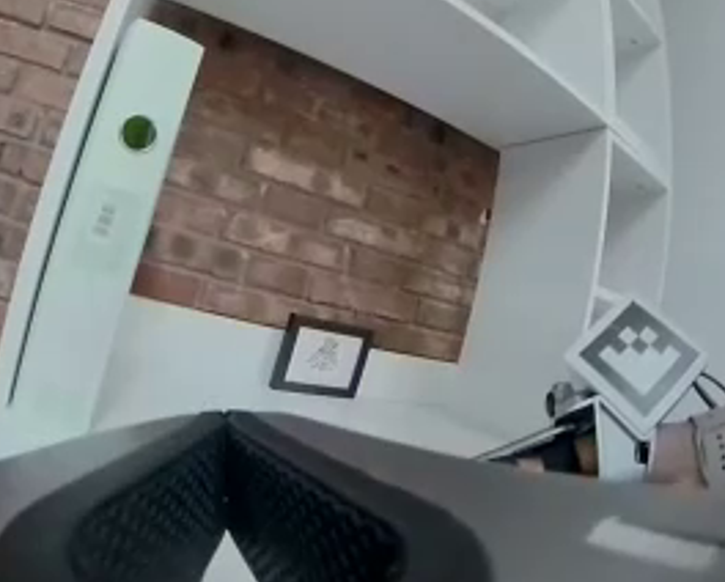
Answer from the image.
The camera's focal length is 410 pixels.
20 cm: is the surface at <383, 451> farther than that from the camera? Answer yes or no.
No
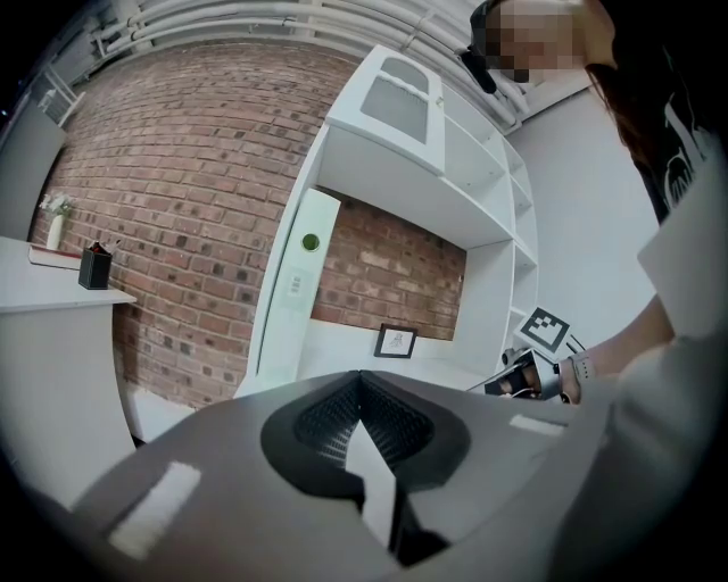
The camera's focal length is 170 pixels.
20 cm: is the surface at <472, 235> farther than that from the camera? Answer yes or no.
Yes
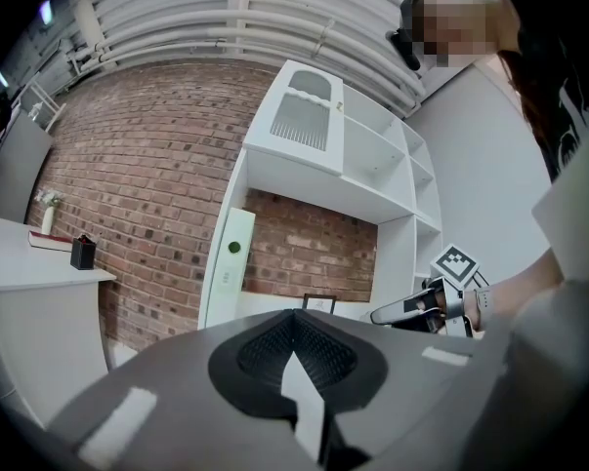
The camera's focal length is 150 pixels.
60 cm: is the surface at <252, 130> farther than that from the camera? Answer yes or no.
No
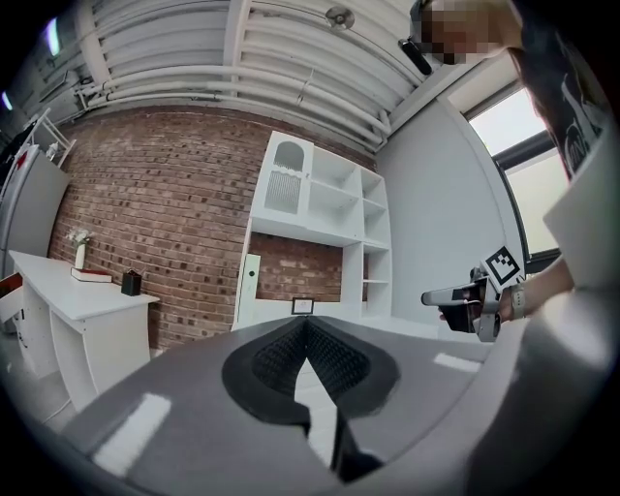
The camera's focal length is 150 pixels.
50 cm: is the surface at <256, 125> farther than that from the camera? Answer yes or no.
Yes
